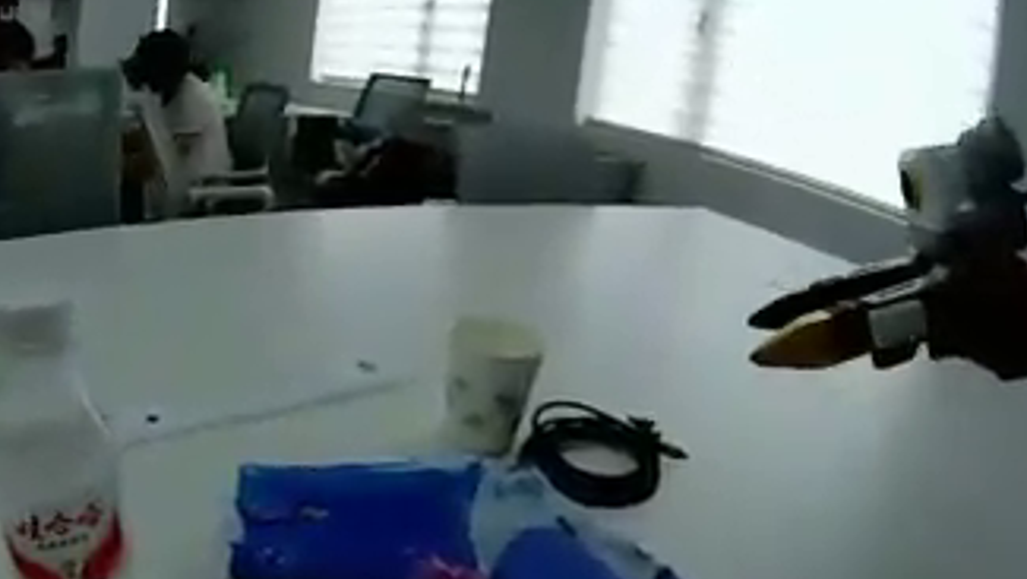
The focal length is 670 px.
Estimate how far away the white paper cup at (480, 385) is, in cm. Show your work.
Real size ≈ 5.8 cm
Edge pixels: (446, 382), (527, 390)
Size in the image = √((527 − 446)² + (390 − 382)²) = 81 px
Distance = focal length × real size ÷ size in the image = 670 × 5.8 ÷ 81 = 48.0 cm
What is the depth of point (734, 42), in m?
2.173
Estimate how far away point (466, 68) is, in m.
3.219
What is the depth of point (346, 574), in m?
0.326
